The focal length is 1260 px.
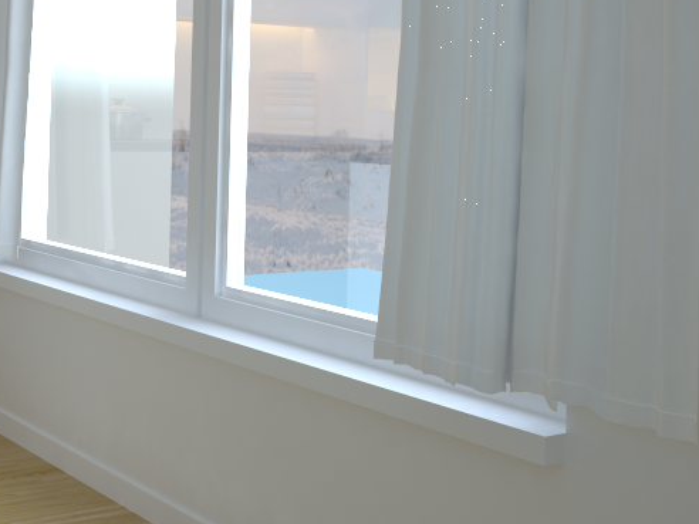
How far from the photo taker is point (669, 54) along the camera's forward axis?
6.08 feet

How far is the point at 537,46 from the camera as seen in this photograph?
2063 millimetres

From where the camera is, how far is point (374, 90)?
8.94 ft

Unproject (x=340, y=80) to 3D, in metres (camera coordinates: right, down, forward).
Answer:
(-0.02, -0.41, 2.82)

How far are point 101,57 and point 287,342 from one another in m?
1.33

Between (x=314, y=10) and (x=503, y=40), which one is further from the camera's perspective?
(x=314, y=10)

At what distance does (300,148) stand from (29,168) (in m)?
1.66

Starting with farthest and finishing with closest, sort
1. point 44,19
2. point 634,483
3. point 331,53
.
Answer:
point 44,19
point 331,53
point 634,483

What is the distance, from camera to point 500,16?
209 centimetres

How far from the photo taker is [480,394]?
2.45 meters

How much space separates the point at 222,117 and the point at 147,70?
0.49m

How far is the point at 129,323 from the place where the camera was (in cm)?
340

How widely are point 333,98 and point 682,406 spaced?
4.09 ft

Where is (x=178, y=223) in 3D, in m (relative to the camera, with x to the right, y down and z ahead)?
(-0.47, -0.11, 3.46)

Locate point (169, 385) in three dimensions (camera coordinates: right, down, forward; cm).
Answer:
(-47, 32, 333)

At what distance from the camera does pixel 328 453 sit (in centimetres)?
276

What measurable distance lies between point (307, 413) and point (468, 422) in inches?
23.2

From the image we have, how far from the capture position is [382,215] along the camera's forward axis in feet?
8.93

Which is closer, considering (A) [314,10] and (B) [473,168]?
(B) [473,168]

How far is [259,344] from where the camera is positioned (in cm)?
295

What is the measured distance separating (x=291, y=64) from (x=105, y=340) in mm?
1099

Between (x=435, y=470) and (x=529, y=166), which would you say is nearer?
(x=529, y=166)

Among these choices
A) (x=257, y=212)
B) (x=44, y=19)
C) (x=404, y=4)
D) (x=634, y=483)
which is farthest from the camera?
(x=44, y=19)
